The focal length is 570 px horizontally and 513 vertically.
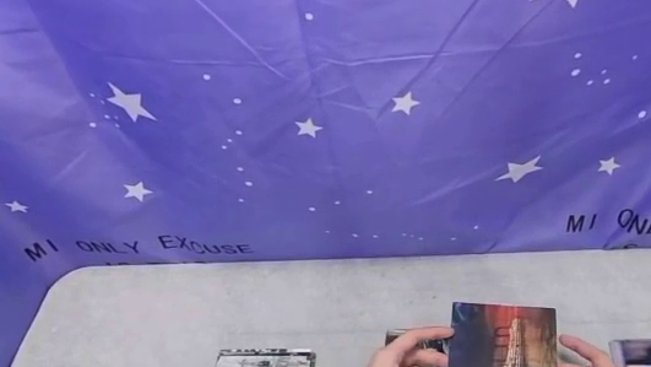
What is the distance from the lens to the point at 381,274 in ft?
2.163

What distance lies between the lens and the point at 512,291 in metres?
0.612

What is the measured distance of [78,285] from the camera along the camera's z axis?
2.393ft

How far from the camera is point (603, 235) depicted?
621mm

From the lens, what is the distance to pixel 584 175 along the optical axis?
0.569 metres

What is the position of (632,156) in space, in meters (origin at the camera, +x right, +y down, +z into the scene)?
(0.306, -0.031, 0.551)

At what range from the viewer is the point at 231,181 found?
54.3 centimetres

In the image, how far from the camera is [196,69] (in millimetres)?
439

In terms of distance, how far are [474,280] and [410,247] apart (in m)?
0.087

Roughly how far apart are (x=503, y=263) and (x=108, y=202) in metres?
0.443

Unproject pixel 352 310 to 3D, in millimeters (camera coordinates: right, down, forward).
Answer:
(30, 158, 627)

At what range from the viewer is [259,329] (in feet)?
2.073

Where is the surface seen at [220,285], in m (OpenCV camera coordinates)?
(-0.125, 0.138, 0.691)

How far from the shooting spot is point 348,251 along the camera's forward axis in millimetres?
650

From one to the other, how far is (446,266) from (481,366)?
0.548 ft

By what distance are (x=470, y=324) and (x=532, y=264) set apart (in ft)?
0.490
